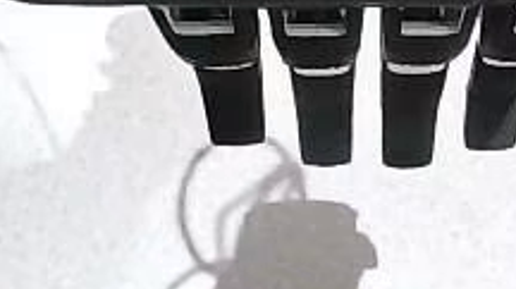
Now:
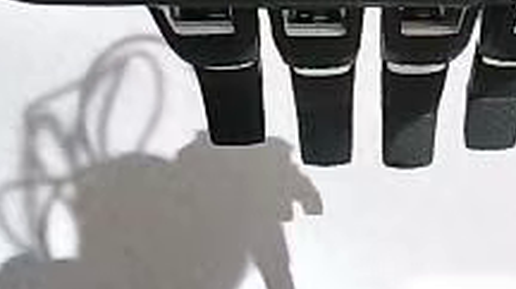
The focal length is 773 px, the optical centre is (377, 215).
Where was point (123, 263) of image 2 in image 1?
out of view
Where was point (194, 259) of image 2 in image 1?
out of view
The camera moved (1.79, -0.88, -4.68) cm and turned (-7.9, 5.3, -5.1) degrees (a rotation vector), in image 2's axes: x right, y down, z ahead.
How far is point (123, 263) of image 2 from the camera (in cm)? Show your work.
Match in image 1: out of view, so can't triangulate
Depth by eye ≈ 56.2 cm
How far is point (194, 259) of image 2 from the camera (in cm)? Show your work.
Match in image 1: out of view, so can't triangulate
Depth by eye ≈ 57.5 cm
